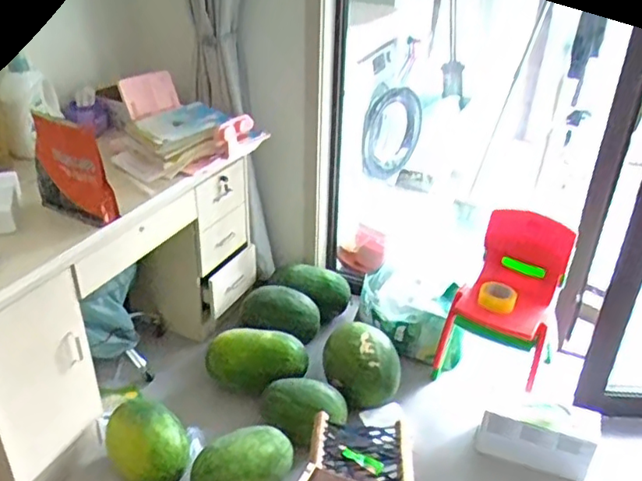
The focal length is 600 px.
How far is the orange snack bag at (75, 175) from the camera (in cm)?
149.7
